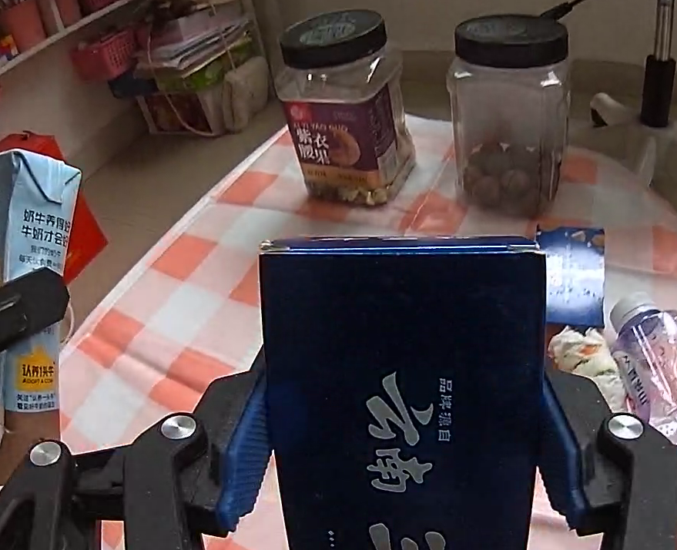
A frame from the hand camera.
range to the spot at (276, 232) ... 453 millimetres
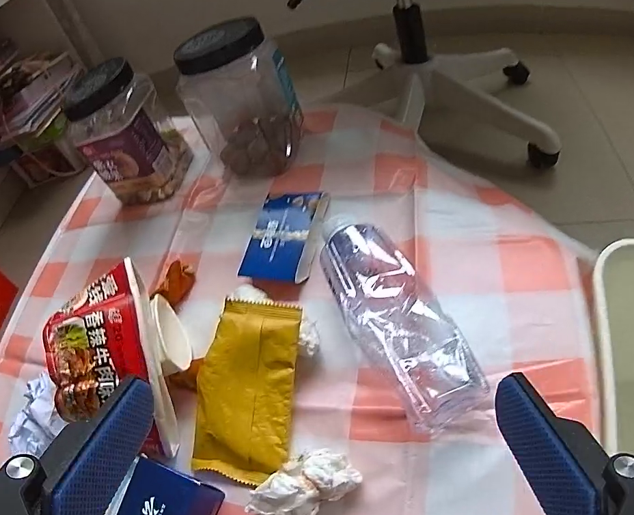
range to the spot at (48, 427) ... 263 millimetres
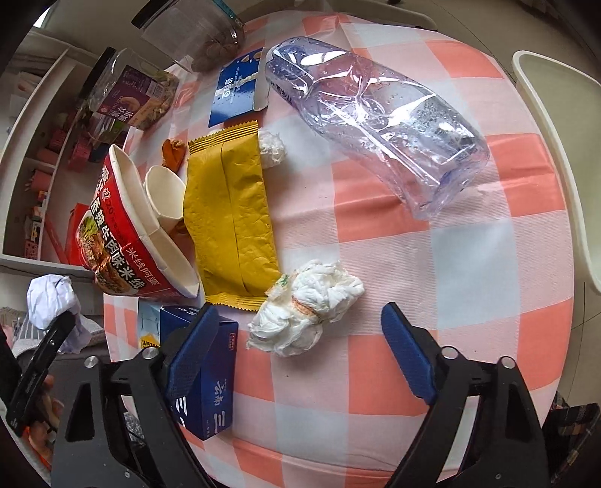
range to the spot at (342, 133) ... 107 millimetres
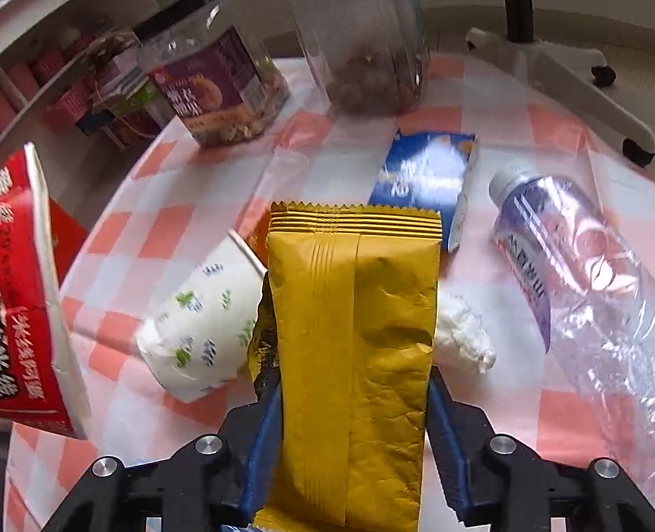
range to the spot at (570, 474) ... 61 millimetres
